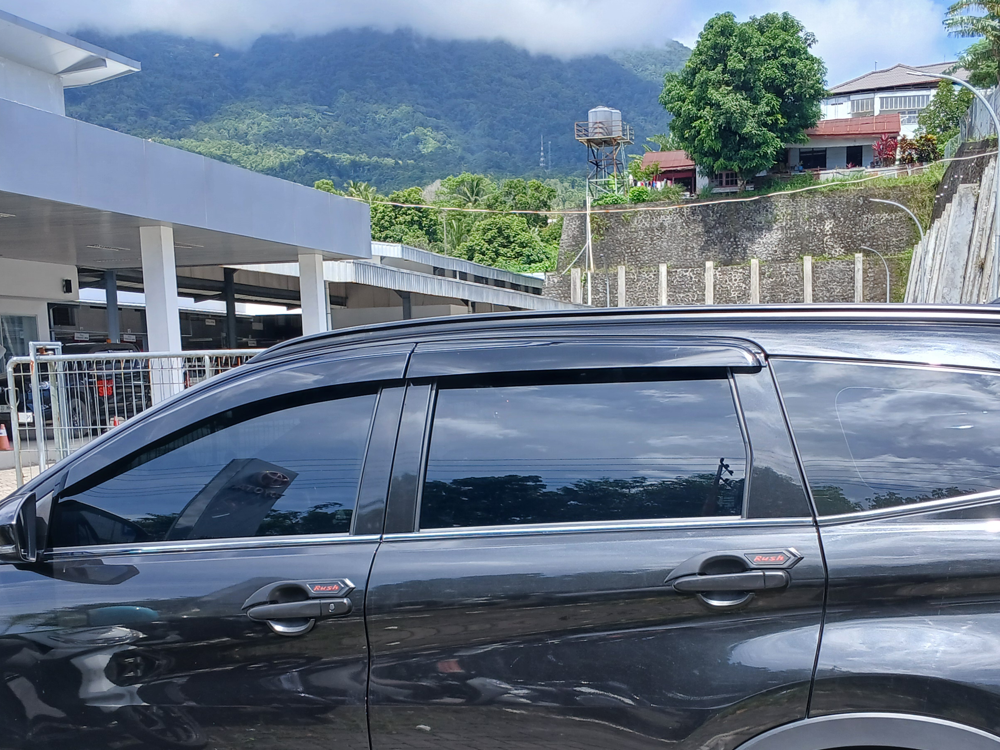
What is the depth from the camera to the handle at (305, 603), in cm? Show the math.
Opposite edges: (243, 609), (350, 605)
True size across the line of sight ≈ 25.1 cm
Size in the image = √((350 - 243)² + (609 - 605)²) = 107 px
Focal length ≈ 1270 px
Distance from the camera = focal length · true size / size in the image = 1270 · 25.1 / 107 = 297.9 cm
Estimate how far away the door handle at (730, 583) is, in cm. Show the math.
Opposite edges: (673, 588), (788, 577)
True size across the line of sight ≈ 24.1 cm
Size in the image = √((788 - 673)² + (588 - 577)²) = 116 px
Distance from the camera = focal length · true size / size in the image = 1270 · 24.1 / 116 = 263.9 cm
